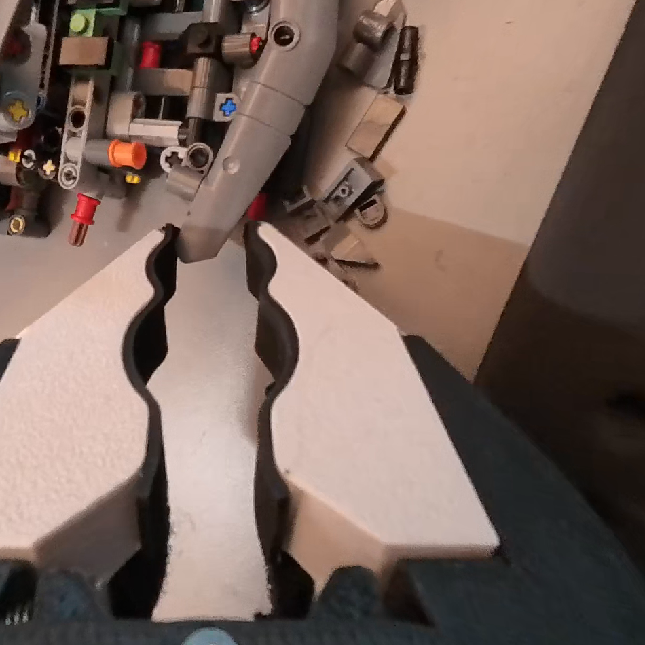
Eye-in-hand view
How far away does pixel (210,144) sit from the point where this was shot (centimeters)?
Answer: 14.1 cm
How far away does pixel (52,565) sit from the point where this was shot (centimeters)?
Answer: 5.9 cm
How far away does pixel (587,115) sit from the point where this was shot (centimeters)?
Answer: 13.7 cm
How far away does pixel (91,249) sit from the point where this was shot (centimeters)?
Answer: 17.2 cm
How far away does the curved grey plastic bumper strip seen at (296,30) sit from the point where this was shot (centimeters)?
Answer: 12.3 cm
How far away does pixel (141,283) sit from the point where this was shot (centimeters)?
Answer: 10.3 cm
